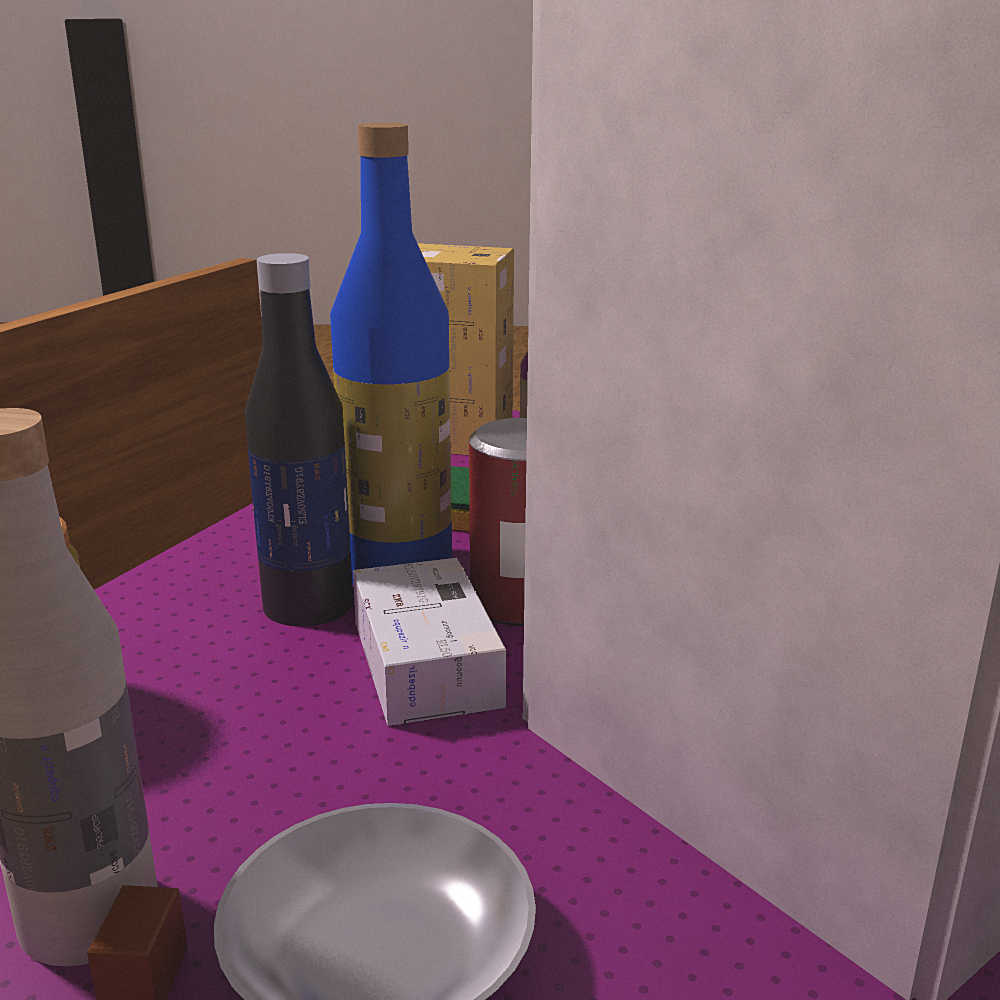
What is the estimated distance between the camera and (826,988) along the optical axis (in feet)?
1.52

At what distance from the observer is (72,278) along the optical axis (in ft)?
12.98

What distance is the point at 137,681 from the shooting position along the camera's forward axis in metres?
0.67

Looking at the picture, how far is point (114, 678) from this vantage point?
1.459ft

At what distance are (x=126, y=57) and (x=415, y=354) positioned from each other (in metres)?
3.40

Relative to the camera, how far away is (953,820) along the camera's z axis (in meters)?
0.42

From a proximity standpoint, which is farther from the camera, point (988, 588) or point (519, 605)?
point (519, 605)

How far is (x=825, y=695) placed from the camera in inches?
17.77

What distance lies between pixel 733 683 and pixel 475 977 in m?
0.16

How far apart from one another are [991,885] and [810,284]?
9.80 inches

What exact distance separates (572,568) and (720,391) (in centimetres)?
14.1

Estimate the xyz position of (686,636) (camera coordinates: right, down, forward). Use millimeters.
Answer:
(84, 61, 507)

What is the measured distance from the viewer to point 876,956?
465mm

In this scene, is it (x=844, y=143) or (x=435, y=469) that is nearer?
(x=844, y=143)

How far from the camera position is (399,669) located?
2.020 feet

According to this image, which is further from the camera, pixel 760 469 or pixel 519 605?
pixel 519 605

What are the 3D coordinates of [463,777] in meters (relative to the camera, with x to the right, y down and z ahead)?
(-0.019, 0.145, 0.588)
